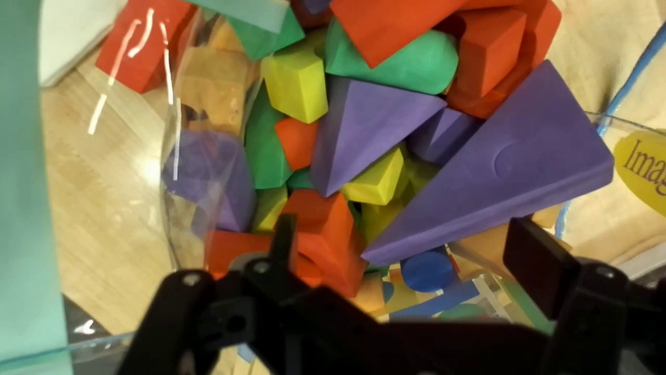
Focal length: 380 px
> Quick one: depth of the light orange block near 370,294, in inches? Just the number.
11.7
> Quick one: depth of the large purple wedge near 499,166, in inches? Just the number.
8.8
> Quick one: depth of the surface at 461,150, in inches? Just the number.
9.3
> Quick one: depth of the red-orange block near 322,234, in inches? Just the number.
9.2
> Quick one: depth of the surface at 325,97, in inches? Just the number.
9.3
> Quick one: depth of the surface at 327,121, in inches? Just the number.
9.7
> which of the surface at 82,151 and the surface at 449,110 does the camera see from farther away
surface at 82,151
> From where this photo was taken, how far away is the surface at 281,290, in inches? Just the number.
4.0
